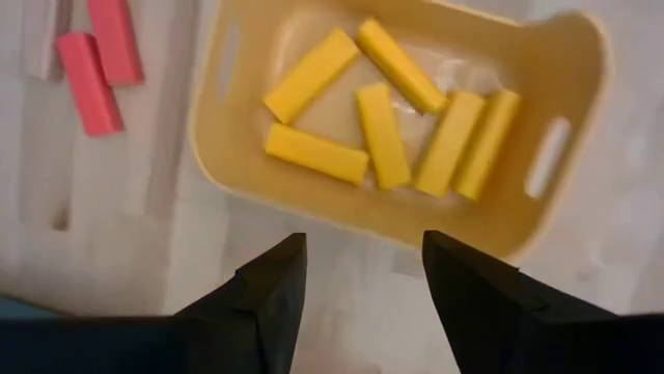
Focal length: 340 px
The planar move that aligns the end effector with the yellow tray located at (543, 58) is 11.2 centimeters to the right and 5.8 centimeters up.
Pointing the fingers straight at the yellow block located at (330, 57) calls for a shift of 1.3 centimeters to the left and 5.9 centimeters up.
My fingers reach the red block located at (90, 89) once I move 19.4 centimeters to the left, 3.7 centimeters up and 16.4 centimeters forward.
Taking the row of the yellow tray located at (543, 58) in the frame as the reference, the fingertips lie below it.
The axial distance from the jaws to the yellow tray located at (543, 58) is 11.3 centimeters.
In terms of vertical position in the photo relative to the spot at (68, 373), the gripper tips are further up.
